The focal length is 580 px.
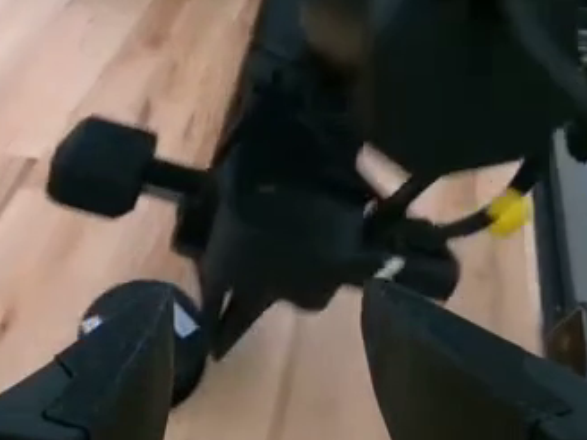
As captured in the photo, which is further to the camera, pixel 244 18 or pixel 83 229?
pixel 244 18

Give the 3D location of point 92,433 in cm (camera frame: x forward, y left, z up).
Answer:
(6.0, 2.2, -2.3)

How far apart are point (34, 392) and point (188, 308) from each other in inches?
9.09

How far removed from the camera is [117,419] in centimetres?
6.9

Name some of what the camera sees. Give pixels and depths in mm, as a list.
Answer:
- spool (188,351): 297 mm

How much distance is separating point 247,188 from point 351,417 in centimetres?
17.4

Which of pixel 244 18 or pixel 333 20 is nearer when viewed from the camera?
pixel 333 20

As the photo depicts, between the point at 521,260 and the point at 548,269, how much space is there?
0.02 meters

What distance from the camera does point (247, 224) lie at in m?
0.20

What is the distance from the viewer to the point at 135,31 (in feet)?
1.88

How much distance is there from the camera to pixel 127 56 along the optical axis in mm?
543

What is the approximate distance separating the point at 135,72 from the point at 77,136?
0.29 meters

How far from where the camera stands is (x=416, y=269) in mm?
266

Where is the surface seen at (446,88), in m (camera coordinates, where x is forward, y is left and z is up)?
(0.162, -0.040, 0.035)

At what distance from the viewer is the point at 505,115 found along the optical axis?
170 mm

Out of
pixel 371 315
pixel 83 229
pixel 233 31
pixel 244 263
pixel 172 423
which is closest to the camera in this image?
pixel 371 315

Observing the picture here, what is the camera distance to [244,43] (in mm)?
564

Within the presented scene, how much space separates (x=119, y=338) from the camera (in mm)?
77
